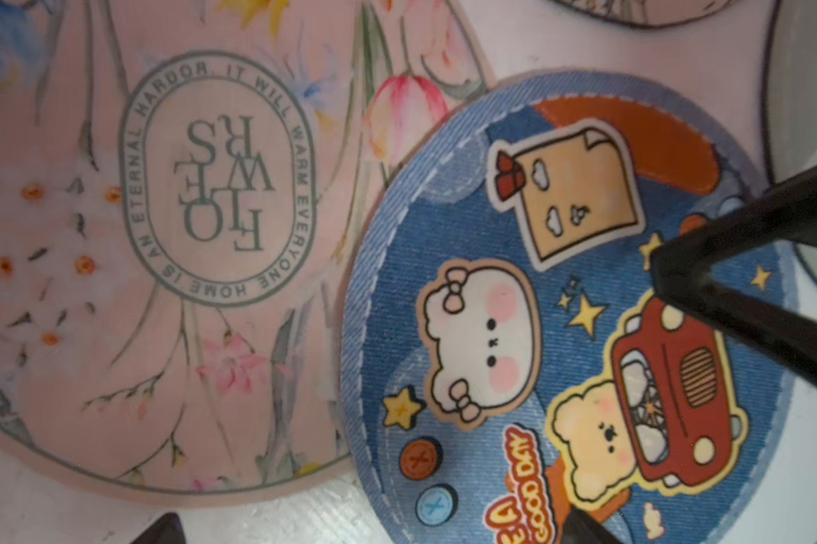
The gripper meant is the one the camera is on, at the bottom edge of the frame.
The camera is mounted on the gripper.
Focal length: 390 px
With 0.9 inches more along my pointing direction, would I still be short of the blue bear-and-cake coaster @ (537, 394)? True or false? True.
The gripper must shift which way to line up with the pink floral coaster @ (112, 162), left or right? Left.
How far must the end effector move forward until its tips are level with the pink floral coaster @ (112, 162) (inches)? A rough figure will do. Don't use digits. Two inches.
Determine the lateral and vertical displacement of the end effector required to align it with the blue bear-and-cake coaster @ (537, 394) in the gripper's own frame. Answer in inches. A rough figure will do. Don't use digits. Right: two inches; up: zero inches.
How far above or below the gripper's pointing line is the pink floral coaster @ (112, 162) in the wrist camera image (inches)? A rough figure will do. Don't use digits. Up: three inches.
